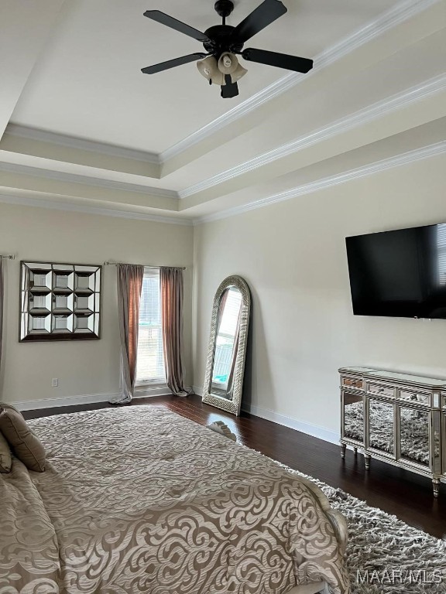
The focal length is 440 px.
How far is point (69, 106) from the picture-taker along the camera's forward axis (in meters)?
4.19

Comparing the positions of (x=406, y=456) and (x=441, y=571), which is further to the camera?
(x=406, y=456)

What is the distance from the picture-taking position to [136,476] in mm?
2221

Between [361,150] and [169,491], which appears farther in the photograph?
[361,150]

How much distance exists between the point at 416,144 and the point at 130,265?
4270 mm

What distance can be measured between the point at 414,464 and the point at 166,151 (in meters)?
4.23

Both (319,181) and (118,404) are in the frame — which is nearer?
(319,181)

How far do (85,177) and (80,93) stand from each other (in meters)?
1.85

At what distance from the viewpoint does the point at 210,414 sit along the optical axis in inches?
233

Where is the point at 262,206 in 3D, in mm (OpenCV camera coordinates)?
(522, -1205, 5934)

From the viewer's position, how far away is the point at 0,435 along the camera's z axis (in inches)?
93.2

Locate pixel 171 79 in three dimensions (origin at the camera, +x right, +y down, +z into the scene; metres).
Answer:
(-0.42, -1.80, 3.67)

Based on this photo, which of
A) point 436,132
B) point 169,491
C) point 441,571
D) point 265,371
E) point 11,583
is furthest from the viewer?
point 265,371

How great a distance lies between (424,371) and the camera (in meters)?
3.94

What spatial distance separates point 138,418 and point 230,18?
2.86m

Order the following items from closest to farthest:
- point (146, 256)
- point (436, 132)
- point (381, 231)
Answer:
point (436, 132)
point (381, 231)
point (146, 256)

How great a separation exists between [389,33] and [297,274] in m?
2.90

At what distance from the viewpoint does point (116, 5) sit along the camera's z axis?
2770 mm

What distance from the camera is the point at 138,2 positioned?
2.76 meters

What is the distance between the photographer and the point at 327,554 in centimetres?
203

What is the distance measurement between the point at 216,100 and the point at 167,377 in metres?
4.39

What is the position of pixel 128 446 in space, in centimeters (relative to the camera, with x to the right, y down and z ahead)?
(-57, 90, 267)

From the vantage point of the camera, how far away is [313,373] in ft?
16.8
